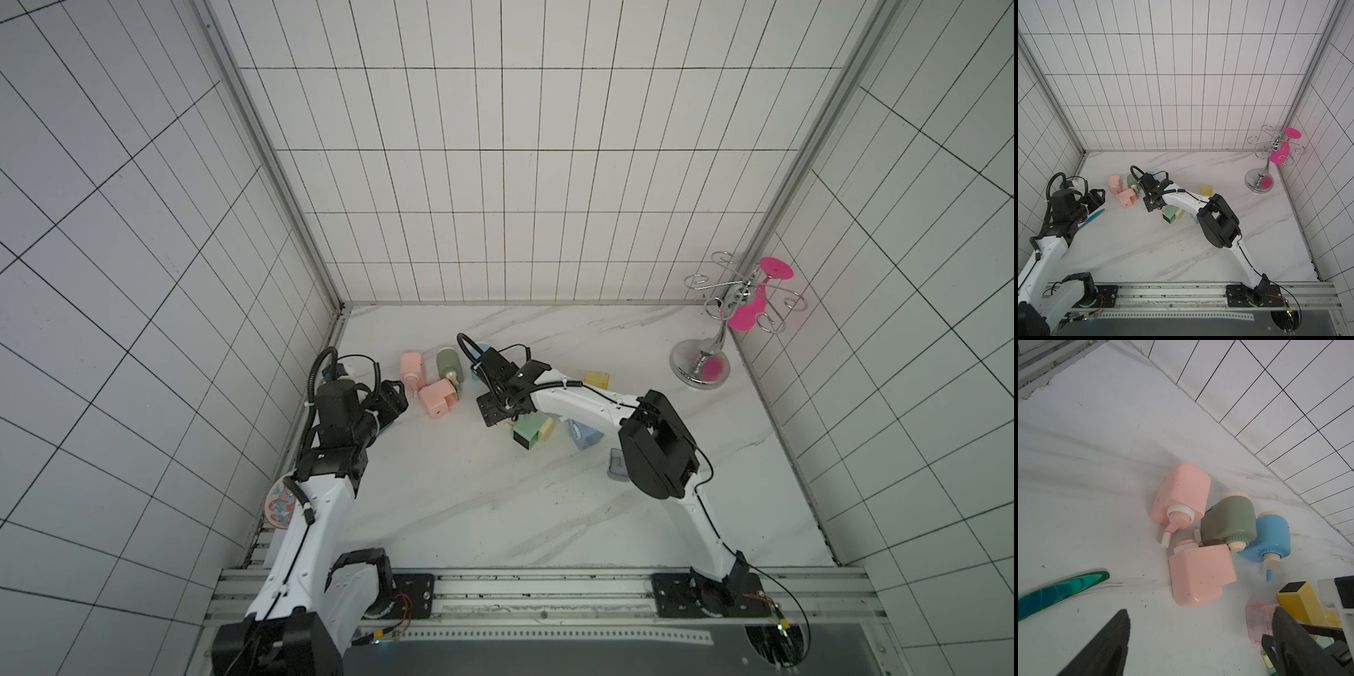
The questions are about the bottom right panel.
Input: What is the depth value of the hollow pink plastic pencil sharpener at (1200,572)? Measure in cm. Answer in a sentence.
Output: Looking through the camera, the hollow pink plastic pencil sharpener at (1200,572) is about 23.3 cm away.
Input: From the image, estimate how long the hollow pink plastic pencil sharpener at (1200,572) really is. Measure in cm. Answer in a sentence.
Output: Lengthwise, the hollow pink plastic pencil sharpener at (1200,572) comes in at around 8.7 cm.
